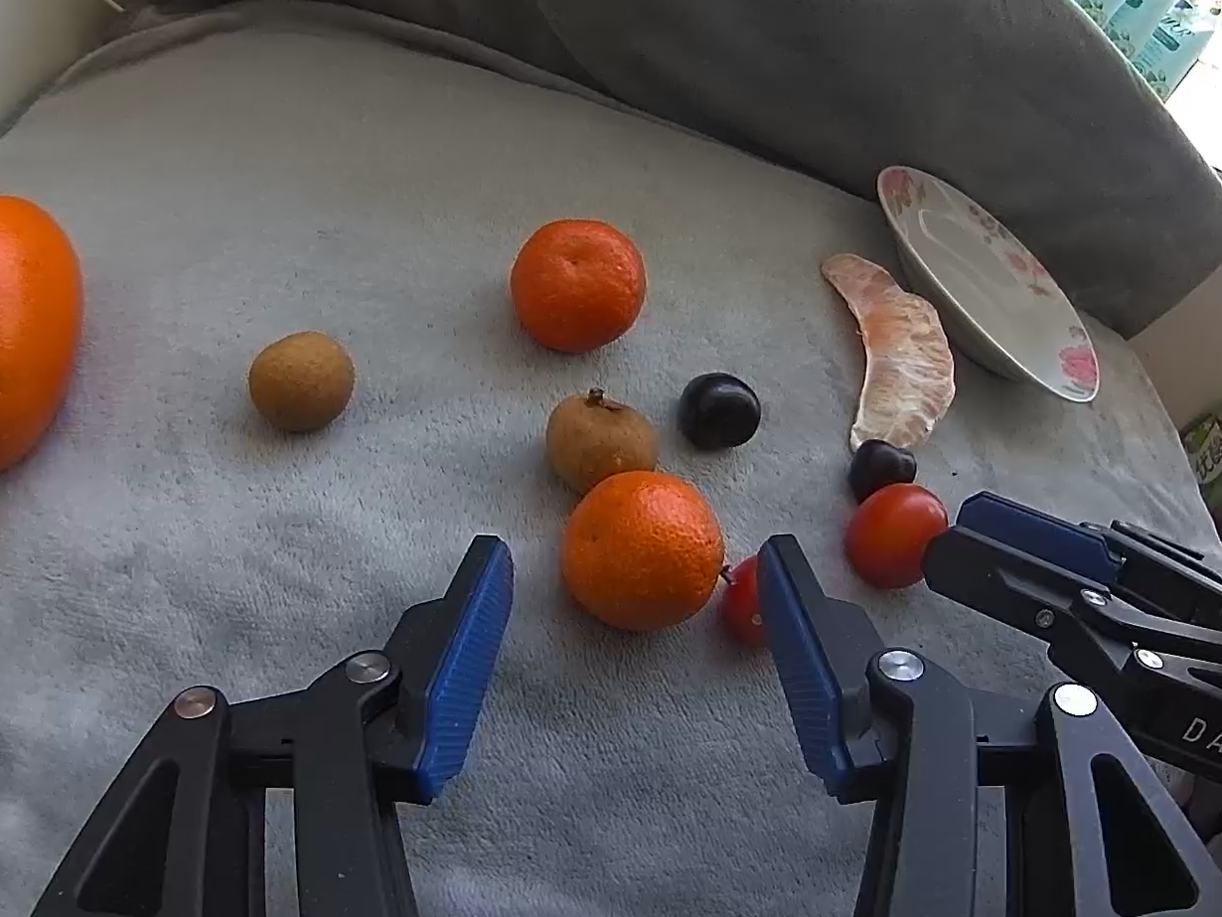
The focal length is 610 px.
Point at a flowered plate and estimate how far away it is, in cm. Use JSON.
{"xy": [1009, 317], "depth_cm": 33.0}
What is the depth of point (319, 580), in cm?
11.7
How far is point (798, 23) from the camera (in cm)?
25.7
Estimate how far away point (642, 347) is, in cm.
20.1
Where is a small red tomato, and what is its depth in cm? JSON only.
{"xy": [899, 519], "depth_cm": 16.6}
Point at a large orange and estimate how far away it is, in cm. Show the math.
Pixel: (640, 545)
Opposite edges: (562, 550), (723, 550)
Apparent span = 723 - 562 = 161 px
Real span: about 3.5 cm
Distance from the camera = focal length * real span / apparent span = 610 * 3.5 / 161 = 13.3 cm
